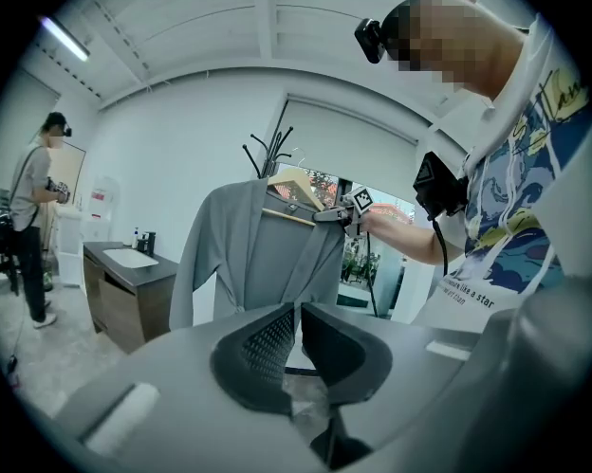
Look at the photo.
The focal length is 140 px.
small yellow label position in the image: not in view
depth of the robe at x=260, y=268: 41.5 centimetres
